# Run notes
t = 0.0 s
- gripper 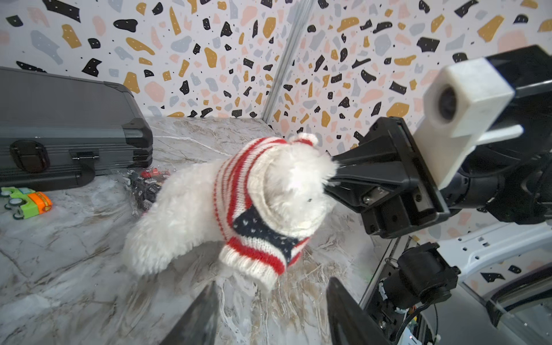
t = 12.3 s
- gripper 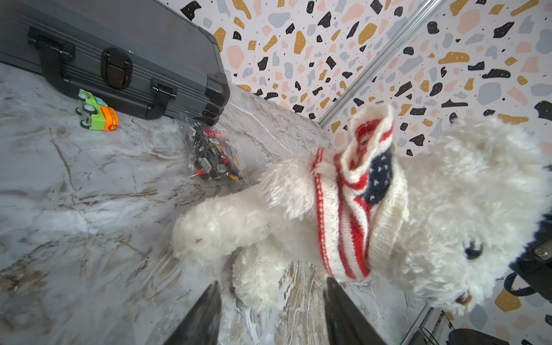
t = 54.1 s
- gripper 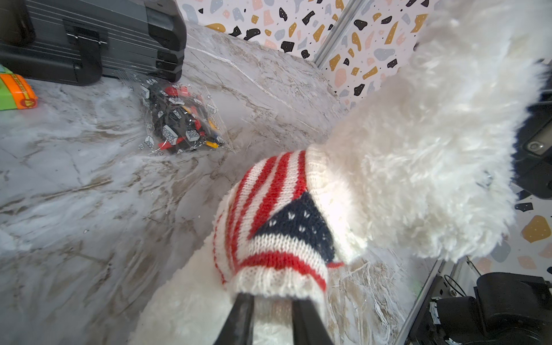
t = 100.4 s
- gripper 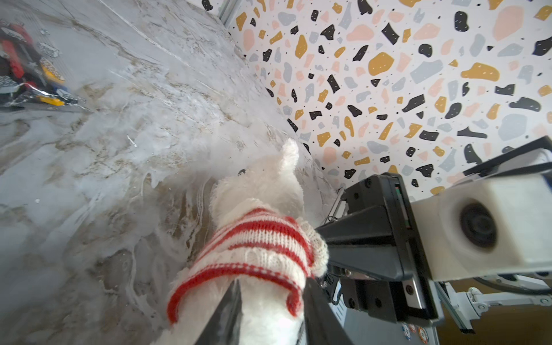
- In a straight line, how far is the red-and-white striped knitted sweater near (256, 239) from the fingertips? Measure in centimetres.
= 2.8
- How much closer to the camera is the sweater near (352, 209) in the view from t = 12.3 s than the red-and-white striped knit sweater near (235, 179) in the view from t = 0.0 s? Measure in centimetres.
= 2.3
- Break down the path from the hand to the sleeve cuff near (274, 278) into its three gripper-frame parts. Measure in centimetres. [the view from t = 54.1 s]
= right: 0.2, up: 2.0, back: 0.8
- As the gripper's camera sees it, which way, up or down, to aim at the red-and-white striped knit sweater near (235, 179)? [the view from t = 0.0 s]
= up
